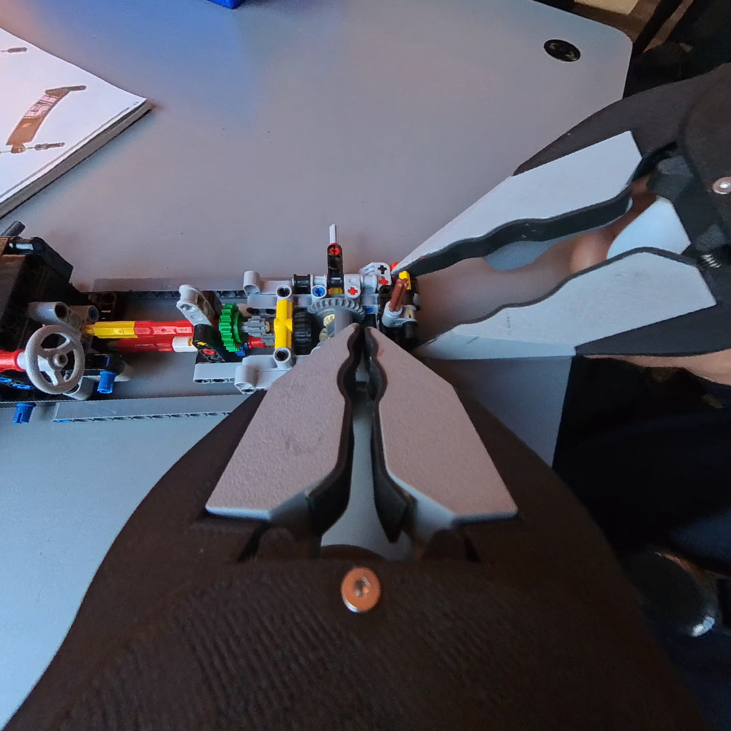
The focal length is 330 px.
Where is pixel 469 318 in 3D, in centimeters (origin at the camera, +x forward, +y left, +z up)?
(18.9, -6.0, 2.7)

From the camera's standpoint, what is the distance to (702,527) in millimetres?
136

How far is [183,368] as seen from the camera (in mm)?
162

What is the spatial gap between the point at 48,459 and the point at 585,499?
0.827 feet

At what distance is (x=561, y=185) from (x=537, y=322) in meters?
0.055

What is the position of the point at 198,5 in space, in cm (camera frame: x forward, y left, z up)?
(27.5, 14.3, 30.9)

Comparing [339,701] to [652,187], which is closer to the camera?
[339,701]

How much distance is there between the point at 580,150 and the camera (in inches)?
4.90

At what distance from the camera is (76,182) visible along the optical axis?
197 millimetres

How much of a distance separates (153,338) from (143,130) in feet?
0.564

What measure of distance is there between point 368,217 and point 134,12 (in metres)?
0.277

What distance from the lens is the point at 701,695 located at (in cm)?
11.8

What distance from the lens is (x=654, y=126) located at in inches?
4.55

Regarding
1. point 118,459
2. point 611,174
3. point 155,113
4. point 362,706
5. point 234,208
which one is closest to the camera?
point 362,706

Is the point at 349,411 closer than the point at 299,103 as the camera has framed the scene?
Yes

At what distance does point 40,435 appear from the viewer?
0.145 meters

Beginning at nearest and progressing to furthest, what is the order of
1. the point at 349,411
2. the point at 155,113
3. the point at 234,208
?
1. the point at 349,411
2. the point at 234,208
3. the point at 155,113

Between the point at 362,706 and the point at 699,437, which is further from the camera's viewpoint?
the point at 699,437

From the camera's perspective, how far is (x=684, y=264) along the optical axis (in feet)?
0.351

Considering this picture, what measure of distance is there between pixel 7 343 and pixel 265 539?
5.02 inches

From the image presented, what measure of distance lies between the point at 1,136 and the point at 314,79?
209mm

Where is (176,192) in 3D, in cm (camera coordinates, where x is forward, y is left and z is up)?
(20.2, 11.7, 10.8)

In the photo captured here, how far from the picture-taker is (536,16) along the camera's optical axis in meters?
0.323
